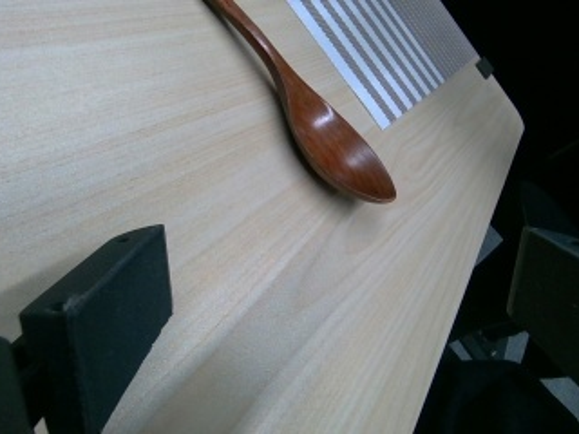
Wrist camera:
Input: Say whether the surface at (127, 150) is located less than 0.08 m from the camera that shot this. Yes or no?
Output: no
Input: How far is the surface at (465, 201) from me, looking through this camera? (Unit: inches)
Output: I'd estimate 10.4 in.
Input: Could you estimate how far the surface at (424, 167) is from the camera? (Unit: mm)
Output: The surface at (424, 167) sits about 247 mm away.
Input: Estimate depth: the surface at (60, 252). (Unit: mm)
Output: Roughly 105 mm from the viewpoint.
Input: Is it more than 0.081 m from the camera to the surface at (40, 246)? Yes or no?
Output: yes
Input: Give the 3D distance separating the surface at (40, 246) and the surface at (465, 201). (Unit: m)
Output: approx 0.246 m
